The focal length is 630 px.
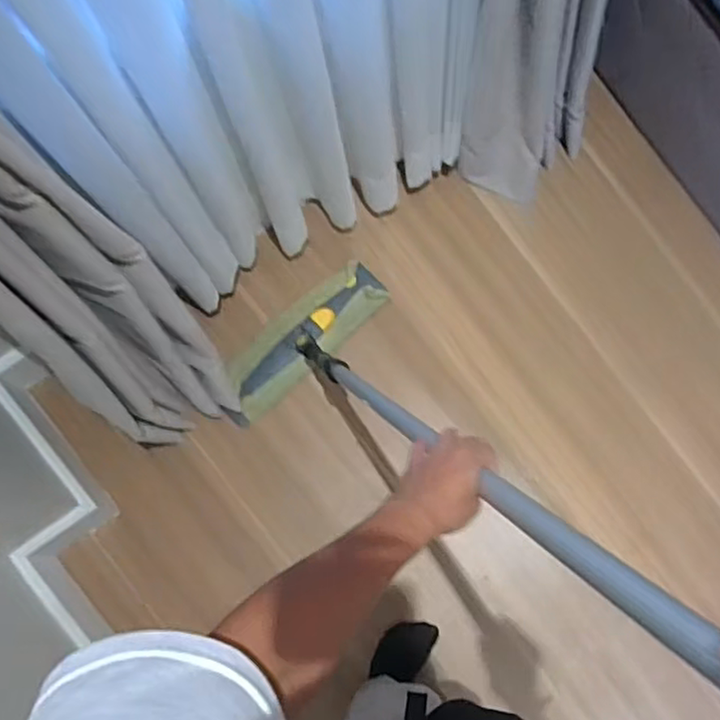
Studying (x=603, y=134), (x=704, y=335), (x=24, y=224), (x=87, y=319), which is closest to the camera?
(x=24, y=224)

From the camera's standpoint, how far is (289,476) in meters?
1.30

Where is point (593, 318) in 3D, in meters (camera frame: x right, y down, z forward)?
(0.499, -0.083, 1.316)

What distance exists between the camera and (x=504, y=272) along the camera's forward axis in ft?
4.41

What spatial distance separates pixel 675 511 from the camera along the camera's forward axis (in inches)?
44.94

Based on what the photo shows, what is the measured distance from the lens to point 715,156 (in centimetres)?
123.0

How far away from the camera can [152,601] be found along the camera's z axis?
124.0 cm

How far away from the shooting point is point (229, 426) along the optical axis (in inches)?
50.86

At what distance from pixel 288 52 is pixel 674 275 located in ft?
2.72

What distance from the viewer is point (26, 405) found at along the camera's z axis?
1.28 meters

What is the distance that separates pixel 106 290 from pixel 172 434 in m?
0.38

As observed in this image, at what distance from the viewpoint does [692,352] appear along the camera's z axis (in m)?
1.27

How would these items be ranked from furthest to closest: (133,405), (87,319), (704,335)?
(704,335) > (133,405) > (87,319)

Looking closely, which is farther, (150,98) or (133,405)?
(133,405)

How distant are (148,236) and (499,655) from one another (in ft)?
3.00

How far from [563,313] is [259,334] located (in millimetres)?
618

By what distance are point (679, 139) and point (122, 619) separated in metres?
1.43

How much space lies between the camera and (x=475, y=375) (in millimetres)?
1270

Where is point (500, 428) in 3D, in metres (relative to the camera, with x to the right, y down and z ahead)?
(0.285, 0.142, 1.240)

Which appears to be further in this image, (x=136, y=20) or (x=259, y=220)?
(x=259, y=220)

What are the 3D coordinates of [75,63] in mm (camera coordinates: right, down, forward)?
(-288, -299, 868)

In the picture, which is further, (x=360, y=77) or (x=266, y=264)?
(x=266, y=264)

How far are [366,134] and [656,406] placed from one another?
0.75m
